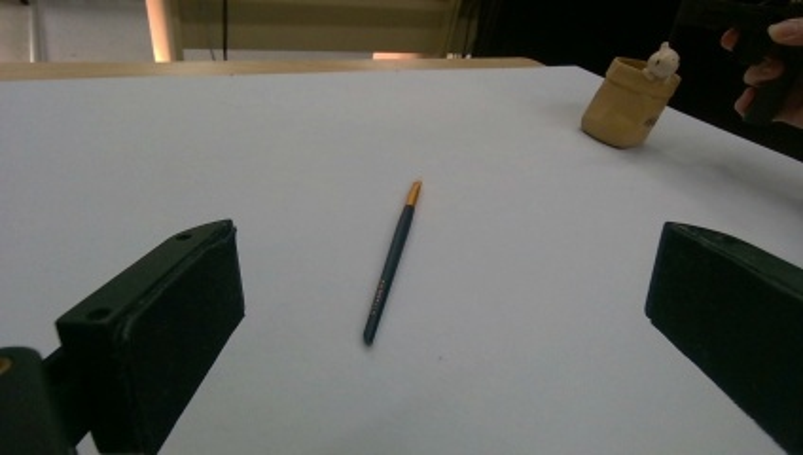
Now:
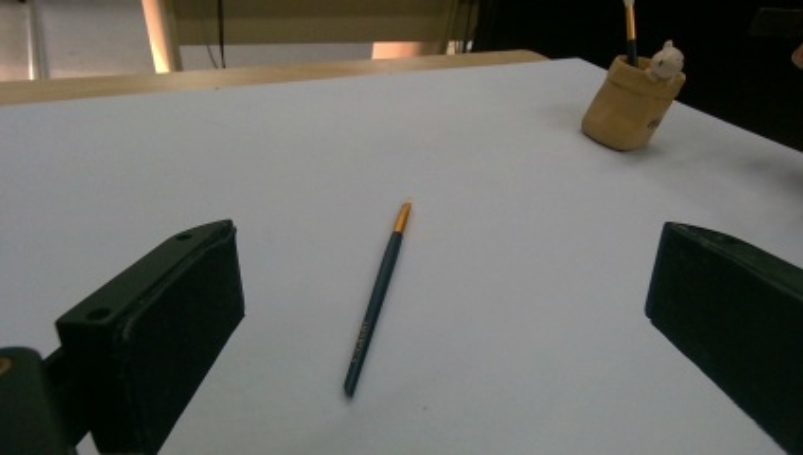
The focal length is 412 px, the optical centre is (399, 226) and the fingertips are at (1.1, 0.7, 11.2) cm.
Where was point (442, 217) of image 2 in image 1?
[450, 197]
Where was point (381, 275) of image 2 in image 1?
[394, 245]
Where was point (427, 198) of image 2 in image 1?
[434, 180]
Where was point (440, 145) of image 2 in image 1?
[446, 134]
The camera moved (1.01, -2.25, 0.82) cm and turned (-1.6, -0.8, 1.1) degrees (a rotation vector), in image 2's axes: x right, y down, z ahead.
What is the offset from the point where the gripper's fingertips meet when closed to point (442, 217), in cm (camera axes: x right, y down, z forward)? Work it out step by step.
Same point in image 1: (450, 197)
Lens distortion: small
Corrected for the turn = (450, 197) rotated by (1.6, 0.8, -1.1) degrees = (455, 184)
Parallax in y = 184 - 217 = -33 px
Pixels from centre = 184 - 226 = -42 px
Depth = (focal length * move down - pixels from centre * move ahead) / parallax = (412 * (-2.25) - (-42) * 0.82) / (-33) = (-927 - (-34.44)) / (-33) = -892.56 / (-33) = 27.0 cm
Right of the camera = (x - centre x) * depth / focal length = (442 - 399) * 27.0 / 412 = 2.8 cm
Down from the camera = (y - centre y) * depth / focal length = (217 - 226) * 27.0 / 412 = -0.6 cm
Offset = (right, down, depth) - fingertips = (2.8, -0.6, 27.0) - (1.1, 0.7, 11.2) = (1.7, -1.3, 15.8) cm
Between the fingers? no
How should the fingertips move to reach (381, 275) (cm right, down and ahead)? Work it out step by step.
Same point in image 1: (394, 245)
Lens distortion: small
Corrected for the turn = (394, 245) rotated by (1.6, 0.8, -1.1) degrees = (400, 234)
Parallax in y = 234 - 275 = -41 px
Pixels from centre = 234 - 226 = 8 px
Depth = (focal length * move down - pixels from centre * move ahead) / parallax = (412 * (-2.25) - 8 * 0.82) / (-41) = (-927 - 6.56) / (-41) = -933.56 / (-41) = 22.8 cm
Right of the camera = (x - centre x) * depth / focal length = (381 - 399) * 22.8 / 412 = -1.0 cm
Down from the camera = (y - centre y) * depth / focal length = (275 - 226) * 22.8 / 412 = 2.7 cm
Offset = (right, down, depth) - fingertips = (-1.0, 2.7, 22.8) - (1.1, 0.7, 11.2) = (-2.1, 2.0, 11.6) cm
Between the fingers? no
